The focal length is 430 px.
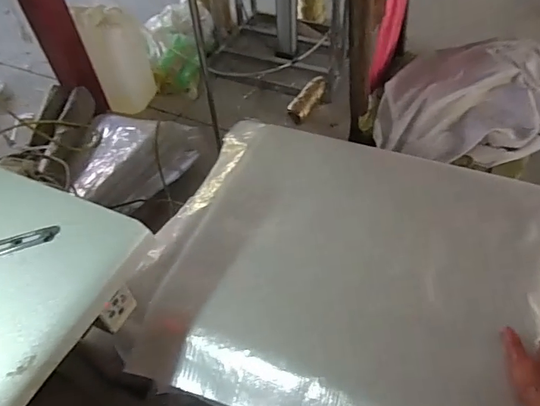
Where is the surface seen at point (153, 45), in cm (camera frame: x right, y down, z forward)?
(-49.7, -67.4, 192.6)

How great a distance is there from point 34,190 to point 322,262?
1.397 ft

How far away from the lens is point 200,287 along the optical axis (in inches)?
27.77

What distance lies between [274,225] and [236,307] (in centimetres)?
17.9

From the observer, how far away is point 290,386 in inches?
22.84

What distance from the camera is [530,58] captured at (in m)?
1.036

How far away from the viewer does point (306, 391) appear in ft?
1.873

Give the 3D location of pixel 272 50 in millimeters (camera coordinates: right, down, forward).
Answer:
(20, -748, 2162)

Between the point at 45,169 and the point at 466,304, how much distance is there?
1144mm

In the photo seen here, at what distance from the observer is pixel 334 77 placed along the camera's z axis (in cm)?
175.7

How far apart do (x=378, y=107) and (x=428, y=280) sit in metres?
0.599

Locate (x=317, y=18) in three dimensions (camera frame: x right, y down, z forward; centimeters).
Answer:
(25.2, -95.5, 225.6)

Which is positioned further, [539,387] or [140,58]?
[140,58]

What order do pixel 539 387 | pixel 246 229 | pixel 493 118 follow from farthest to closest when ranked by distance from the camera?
pixel 493 118 > pixel 246 229 > pixel 539 387

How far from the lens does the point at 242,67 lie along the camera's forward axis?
6.501 feet

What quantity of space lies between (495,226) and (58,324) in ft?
2.117

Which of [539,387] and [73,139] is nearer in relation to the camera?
[539,387]

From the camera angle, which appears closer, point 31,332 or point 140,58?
point 31,332

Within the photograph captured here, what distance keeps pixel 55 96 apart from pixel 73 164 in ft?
1.163

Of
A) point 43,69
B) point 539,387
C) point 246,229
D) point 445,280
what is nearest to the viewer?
point 539,387

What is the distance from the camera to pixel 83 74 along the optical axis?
1.623 meters

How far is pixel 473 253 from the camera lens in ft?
2.169

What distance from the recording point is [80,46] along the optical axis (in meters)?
1.589
